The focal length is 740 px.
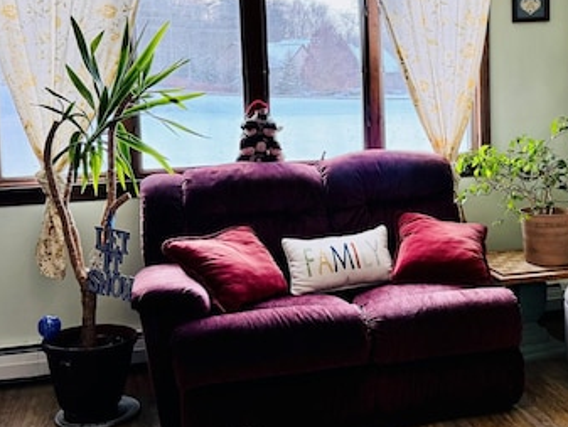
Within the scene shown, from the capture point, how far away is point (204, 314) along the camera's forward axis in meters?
2.91

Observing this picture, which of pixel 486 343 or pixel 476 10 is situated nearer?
pixel 486 343

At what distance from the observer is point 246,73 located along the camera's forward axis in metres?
3.79

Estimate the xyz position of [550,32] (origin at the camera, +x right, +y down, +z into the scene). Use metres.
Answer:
(1.52, -1.03, 4.01)

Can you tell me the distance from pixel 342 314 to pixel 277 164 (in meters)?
0.94

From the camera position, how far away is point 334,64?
12.8 feet

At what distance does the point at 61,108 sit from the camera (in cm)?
352

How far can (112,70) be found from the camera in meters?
3.58

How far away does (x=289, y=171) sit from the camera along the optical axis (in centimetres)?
353

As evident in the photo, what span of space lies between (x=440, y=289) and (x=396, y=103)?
4.11 feet

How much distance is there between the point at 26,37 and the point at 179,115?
2.56ft

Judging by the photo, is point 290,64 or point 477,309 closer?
point 477,309

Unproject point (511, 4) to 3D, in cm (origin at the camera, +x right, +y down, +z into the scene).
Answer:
(128, -117, 394)

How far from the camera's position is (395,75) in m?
3.96

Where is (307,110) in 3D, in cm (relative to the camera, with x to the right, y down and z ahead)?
(13, -55, 390)

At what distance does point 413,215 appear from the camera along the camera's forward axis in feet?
11.6

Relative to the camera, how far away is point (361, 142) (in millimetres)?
3983

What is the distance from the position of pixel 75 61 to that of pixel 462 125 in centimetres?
199

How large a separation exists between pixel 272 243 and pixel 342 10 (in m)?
1.34

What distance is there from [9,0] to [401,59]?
1905 millimetres

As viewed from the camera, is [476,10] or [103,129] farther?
[476,10]
